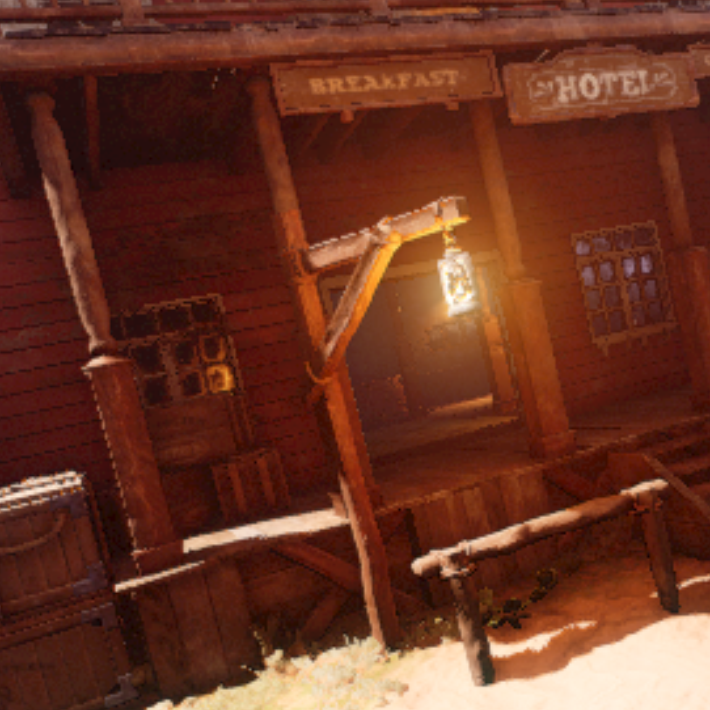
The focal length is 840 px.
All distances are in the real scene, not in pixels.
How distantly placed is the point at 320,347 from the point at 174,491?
9.63 feet

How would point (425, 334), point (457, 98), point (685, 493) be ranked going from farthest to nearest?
point (425, 334) > point (457, 98) > point (685, 493)

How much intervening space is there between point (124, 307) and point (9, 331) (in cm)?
111

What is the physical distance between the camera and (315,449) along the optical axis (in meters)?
9.93

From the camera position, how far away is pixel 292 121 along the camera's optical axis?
9.16m

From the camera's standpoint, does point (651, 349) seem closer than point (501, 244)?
No

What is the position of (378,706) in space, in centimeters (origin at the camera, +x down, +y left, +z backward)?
(228, -17, -527)

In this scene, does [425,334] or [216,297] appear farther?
[425,334]

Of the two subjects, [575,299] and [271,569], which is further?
[575,299]

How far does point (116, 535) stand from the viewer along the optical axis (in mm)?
8243

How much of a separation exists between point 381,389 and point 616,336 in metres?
9.21

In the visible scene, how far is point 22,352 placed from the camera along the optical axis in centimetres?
927

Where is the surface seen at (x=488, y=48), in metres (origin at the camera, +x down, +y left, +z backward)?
(-2.60, -1.20, -7.38)

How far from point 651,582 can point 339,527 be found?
257cm

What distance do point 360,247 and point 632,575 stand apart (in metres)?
3.48

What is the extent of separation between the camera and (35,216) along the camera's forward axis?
30.9 feet

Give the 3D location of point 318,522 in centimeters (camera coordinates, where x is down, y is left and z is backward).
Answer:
(145, 27, -717)

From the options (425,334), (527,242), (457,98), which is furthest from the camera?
(425,334)

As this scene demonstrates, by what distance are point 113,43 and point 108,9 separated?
0.33 m

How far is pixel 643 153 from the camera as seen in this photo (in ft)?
37.8

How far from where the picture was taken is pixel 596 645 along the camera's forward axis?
5283mm

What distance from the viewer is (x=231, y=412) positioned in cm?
858

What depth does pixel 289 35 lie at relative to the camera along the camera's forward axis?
22.5 ft
